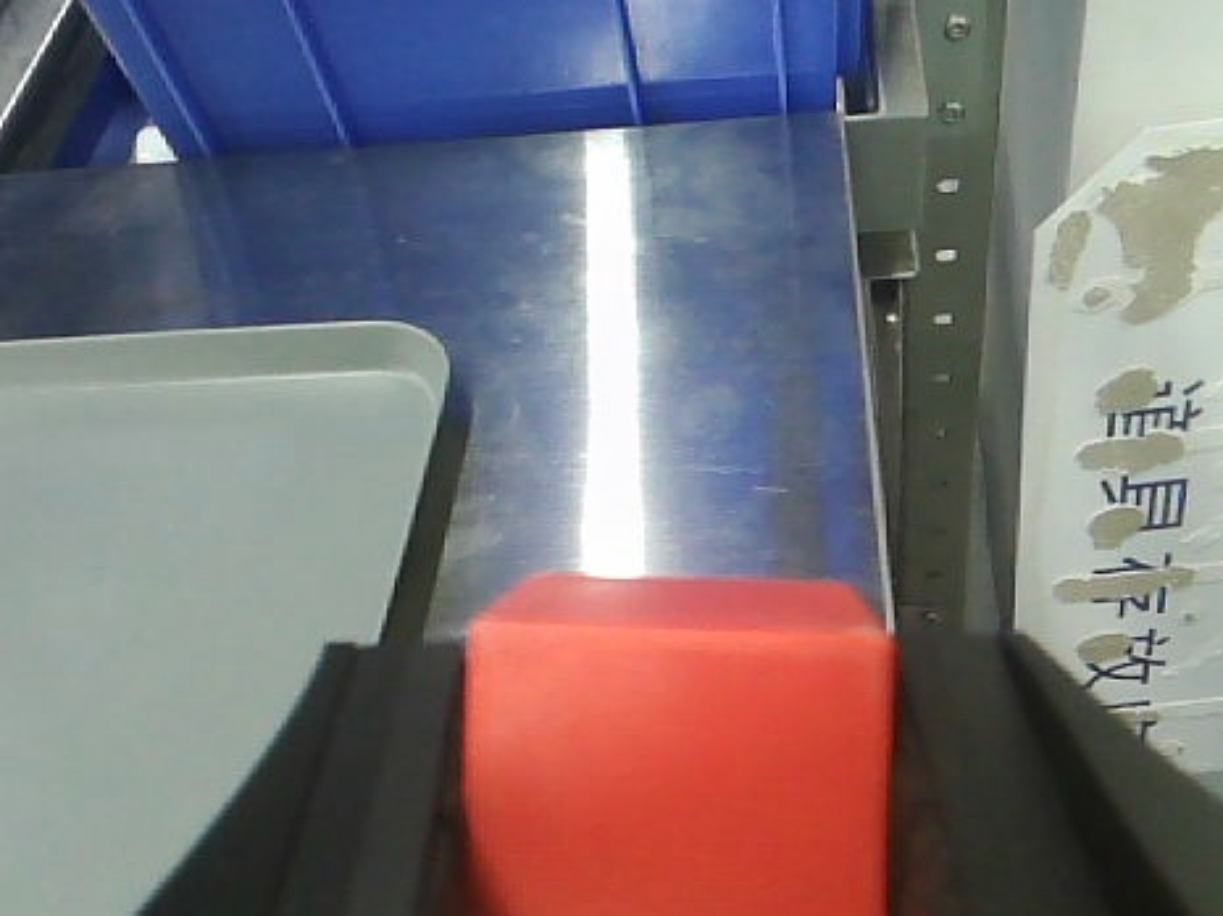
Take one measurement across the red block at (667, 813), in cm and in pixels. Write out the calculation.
Real span ≈ 3.1 cm
Edge pixels: (465, 810), (886, 818)
Span in pixels = √((886 - 465)² + (818 - 810)²) = 421 px
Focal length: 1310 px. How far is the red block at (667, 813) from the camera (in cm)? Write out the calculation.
Depth = focal length × real span / span in pixels = 1310 × 3.1 / 421 = 9.6 cm
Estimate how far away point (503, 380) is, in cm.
45.8
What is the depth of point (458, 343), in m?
0.48
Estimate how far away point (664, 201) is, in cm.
53.0
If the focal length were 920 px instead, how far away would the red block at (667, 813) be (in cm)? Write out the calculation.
Depth = focal length × real span / span in pixels = 920 × 3.1 / 421 = 6.8 cm
